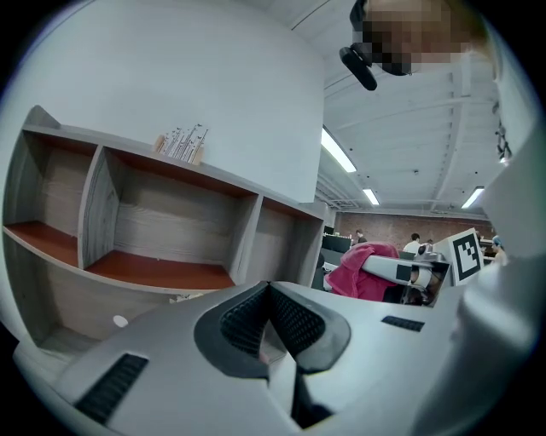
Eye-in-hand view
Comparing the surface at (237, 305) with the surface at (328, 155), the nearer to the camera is the surface at (237, 305).
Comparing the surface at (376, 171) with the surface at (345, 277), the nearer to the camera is the surface at (345, 277).
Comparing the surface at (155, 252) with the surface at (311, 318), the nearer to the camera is the surface at (311, 318).
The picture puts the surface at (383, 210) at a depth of 150.2 inches.
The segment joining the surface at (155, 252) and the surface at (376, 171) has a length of 145.7 inches.
